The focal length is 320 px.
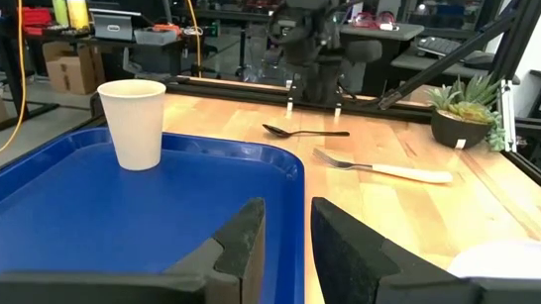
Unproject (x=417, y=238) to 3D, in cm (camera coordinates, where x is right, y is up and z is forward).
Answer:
(17.5, -10.3, 38.6)

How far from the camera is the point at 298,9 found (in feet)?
1.53

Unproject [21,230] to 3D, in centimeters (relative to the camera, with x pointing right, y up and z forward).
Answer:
(-25.9, -8.1, 31.8)

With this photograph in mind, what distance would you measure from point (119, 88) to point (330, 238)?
0.44 meters

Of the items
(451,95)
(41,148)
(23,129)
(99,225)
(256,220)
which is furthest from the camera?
(23,129)

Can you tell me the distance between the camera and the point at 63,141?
45.6 centimetres

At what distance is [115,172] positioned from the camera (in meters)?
0.43

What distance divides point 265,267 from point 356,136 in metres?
0.43

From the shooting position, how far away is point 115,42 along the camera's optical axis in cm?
200.1

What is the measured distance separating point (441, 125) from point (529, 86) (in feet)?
11.32

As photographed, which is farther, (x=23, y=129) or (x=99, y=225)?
(x=23, y=129)

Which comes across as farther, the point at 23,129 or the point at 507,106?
the point at 23,129

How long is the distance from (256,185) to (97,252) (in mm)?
209

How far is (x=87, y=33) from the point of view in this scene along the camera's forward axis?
208.3 cm

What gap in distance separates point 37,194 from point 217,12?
9.760ft

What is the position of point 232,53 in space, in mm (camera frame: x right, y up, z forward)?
(-415, 1054, 3444)

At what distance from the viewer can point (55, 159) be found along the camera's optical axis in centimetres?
43.7

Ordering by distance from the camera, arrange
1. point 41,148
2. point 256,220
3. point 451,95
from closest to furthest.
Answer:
point 256,220 < point 41,148 < point 451,95

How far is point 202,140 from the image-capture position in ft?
1.64

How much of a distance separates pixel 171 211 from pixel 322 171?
24.5 centimetres

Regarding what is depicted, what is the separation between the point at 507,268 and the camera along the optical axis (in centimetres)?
32.2

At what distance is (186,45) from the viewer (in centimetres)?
248.7

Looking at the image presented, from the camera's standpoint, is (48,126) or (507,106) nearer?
(507,106)
